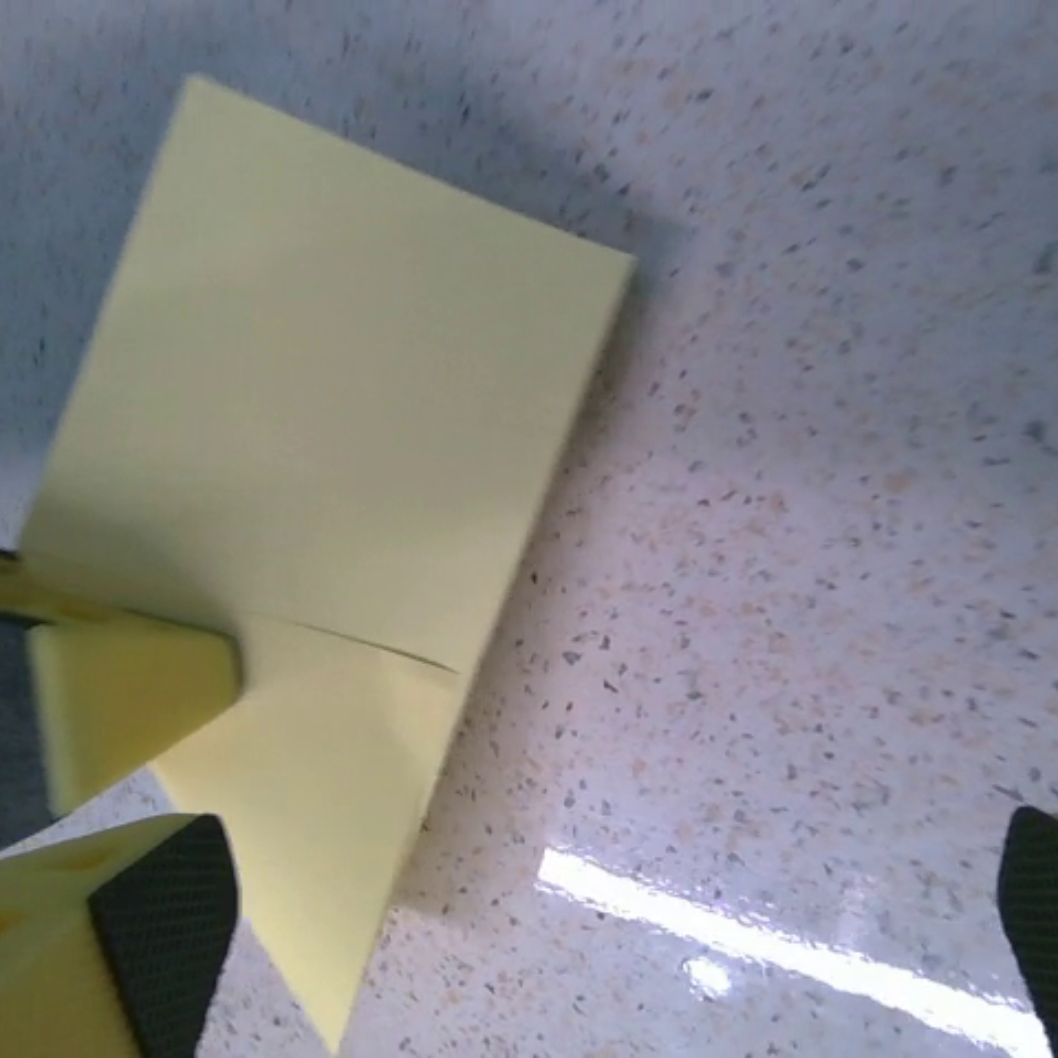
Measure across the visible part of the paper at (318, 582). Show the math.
Real size ≈ 10.5 cm
Edges: (43, 478), (486, 646)
Size in the image = √((486 − 43)² + (646 − 478)²) = 474 px
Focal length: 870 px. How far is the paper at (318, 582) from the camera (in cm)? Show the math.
Distance from the camera = focal length × real size / size in the image = 870 × 10.5 / 474 = 19.3 cm
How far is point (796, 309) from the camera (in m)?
0.18
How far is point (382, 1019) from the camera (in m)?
0.23
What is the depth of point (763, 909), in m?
0.18
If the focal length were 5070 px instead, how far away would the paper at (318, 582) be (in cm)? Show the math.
Distance from the camera = focal length × real size / size in the image = 5070 × 10.5 / 474 = 112.3 cm
